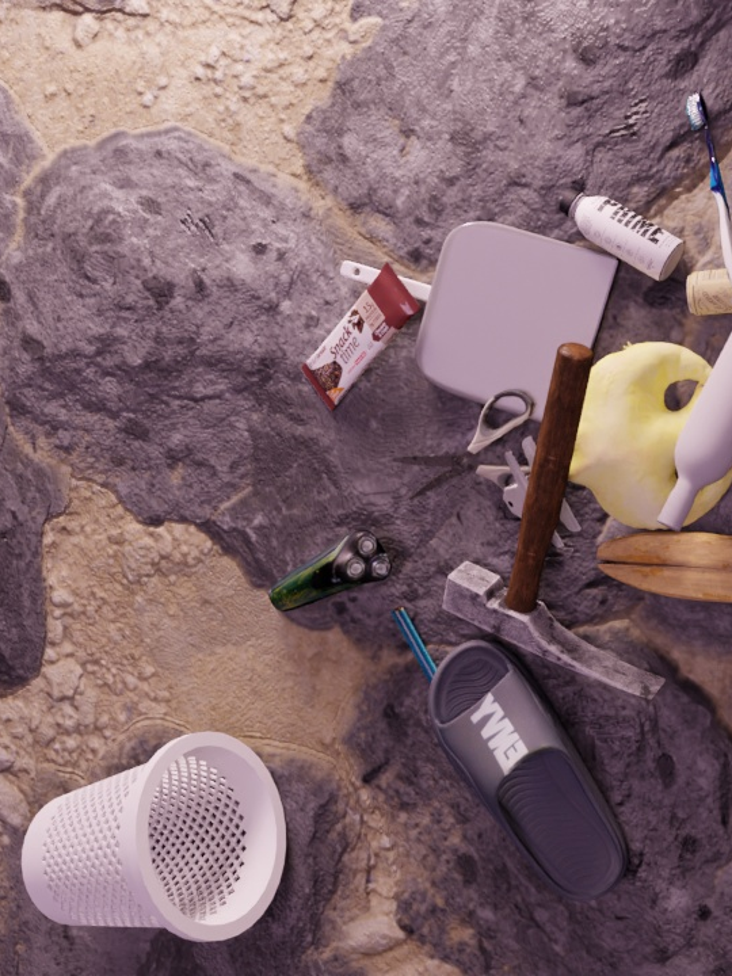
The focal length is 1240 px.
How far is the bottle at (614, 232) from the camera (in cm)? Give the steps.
Opposite edges: (563, 198), (676, 265)
Physical span across the line of sight ~ 11.7 cm
Span in pixels = sqrt((676 - 563)**2 + (265 - 198)**2) = 131 px
Distance = focal length * physical span / span in pixels = 1240 * 11.7 / 131 = 110.7 cm
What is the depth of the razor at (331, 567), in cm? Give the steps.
Opposite edges: (269, 593), (388, 553)
Physical span across the line of sight ~ 12.3 cm
Span in pixels = sqrt((388 - 269)**2 + (593 - 553)**2) = 126 px
Distance = focal length * physical span / span in pixels = 1240 * 12.3 / 126 = 121.0 cm
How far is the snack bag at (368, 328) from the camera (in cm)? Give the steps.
Opposite edges: (404, 283), (313, 389)
Physical span across the line of sight ~ 13.2 cm
Span in pixels = sqrt((404 - 313)**2 + (389 - 283)**2) = 140 px
Distance = focal length * physical span / span in pixels = 1240 * 13.2 / 140 = 116.9 cm
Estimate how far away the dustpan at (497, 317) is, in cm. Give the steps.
Opposite edges: (402, 280), (596, 338)
Physical span across the line of sight ~ 18.9 cm
Span in pixels = sqrt((596 - 402)**2 + (338 - 280)**2) = 202 px
Distance = focal length * physical span / span in pixels = 1240 * 18.9 / 202 = 116.0 cm
